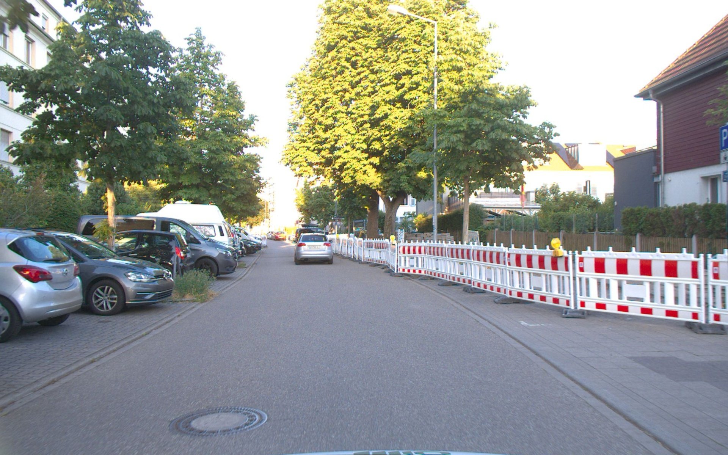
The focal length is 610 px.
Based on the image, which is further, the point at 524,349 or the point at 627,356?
the point at 524,349

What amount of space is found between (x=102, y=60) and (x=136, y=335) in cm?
657

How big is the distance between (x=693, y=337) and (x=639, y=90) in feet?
53.2

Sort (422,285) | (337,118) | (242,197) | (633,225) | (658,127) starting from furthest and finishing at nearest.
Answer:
1. (242,197)
2. (337,118)
3. (658,127)
4. (633,225)
5. (422,285)

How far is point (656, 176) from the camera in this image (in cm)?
2297

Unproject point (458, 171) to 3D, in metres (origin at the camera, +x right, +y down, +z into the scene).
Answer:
(2.96, -1.69, 20.58)

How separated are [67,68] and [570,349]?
11509 mm

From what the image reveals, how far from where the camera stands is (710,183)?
63.7 ft

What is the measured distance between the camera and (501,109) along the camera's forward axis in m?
20.0

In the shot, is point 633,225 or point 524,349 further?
point 633,225

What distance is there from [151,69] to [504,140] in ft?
34.7

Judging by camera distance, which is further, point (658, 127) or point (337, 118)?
point (337, 118)

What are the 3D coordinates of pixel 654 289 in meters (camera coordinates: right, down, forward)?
(6.31, 1.38, 13.56)

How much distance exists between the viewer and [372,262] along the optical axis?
90.1ft

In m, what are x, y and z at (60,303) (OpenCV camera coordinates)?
(-4.40, 1.08, 8.70)

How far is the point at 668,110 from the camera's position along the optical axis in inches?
839

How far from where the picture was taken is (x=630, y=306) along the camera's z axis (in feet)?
32.8

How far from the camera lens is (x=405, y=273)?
20966 mm

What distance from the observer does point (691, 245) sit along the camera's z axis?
56.2 feet

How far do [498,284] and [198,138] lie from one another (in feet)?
61.7

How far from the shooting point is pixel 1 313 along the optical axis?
6098 millimetres

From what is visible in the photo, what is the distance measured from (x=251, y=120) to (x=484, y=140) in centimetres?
1216

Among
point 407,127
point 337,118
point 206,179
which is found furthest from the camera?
point 337,118
